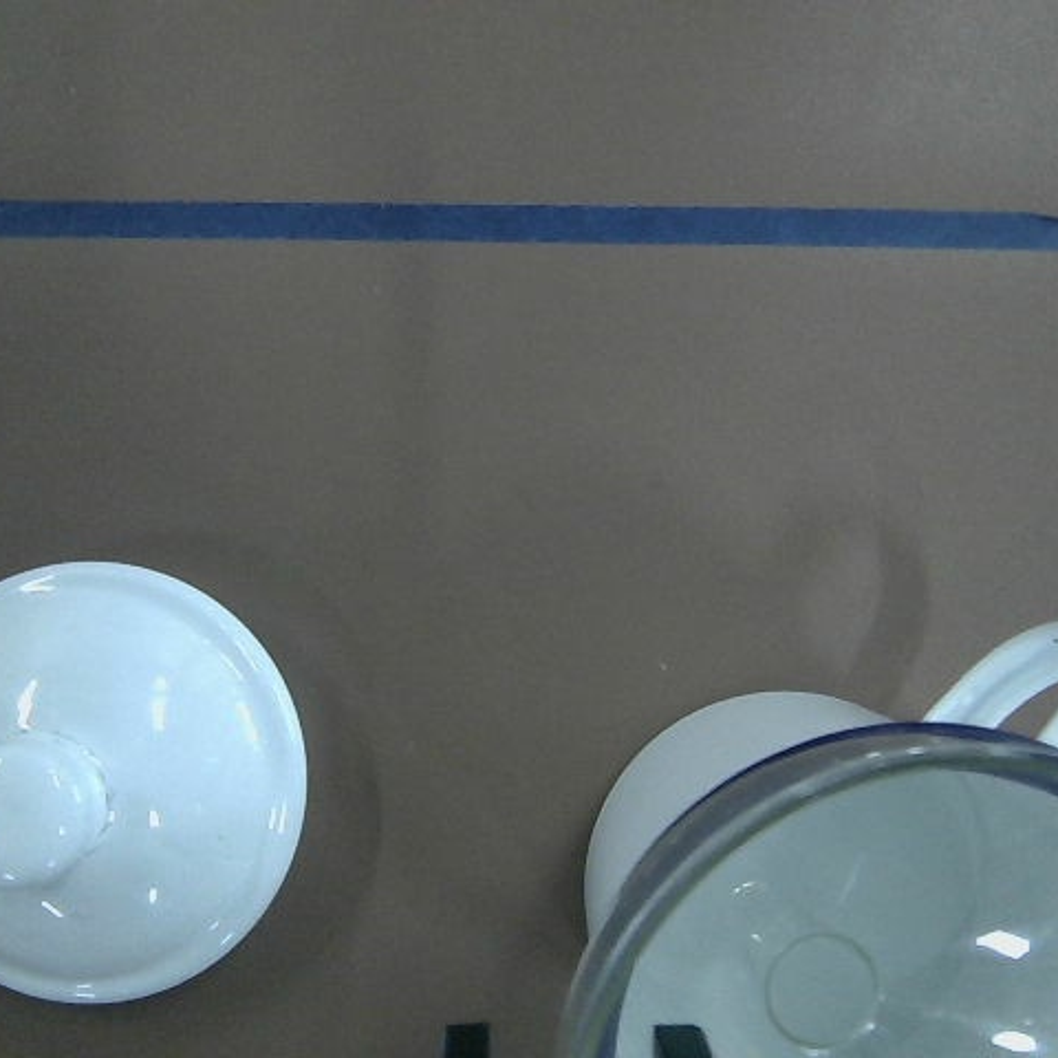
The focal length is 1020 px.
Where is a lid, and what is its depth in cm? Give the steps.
Position in the image: (91, 754)
Edge pixels: (90, 563), (90, 1001)
Size in the image = 1001 - 563 = 438 px
Actual size ≈ 10.7 cm
Distance from the camera = focal length · actual size / size in the image = 1020 · 10.7 / 438 = 24.9 cm
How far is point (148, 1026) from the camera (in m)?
0.26
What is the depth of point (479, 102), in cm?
26.5
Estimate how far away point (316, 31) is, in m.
0.27
